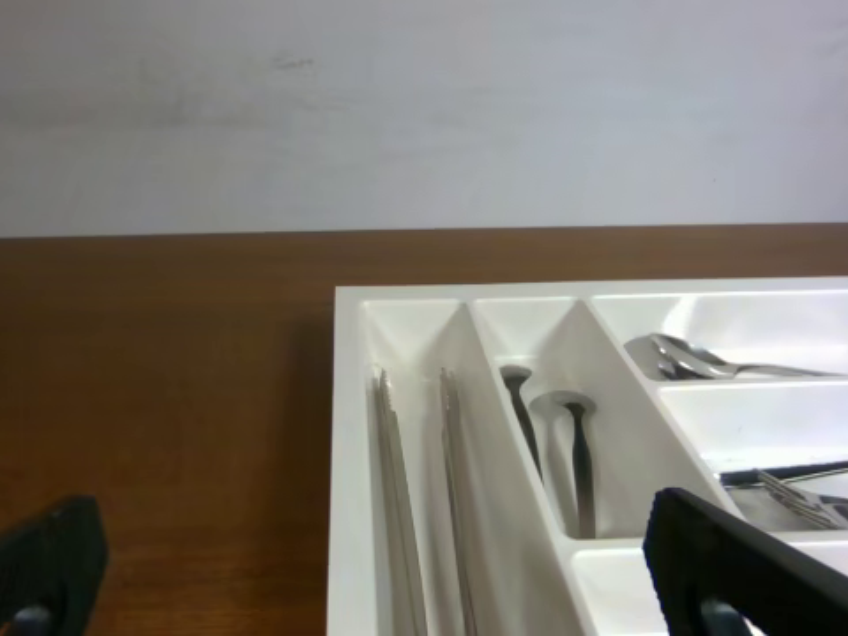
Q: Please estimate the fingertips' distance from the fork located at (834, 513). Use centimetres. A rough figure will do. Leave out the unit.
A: 32
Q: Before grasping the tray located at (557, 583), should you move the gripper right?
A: yes
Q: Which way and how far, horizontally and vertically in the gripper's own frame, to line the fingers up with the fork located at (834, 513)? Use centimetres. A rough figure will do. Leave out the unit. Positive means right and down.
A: (24, 15)
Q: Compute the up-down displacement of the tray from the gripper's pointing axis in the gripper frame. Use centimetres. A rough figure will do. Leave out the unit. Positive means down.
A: 12
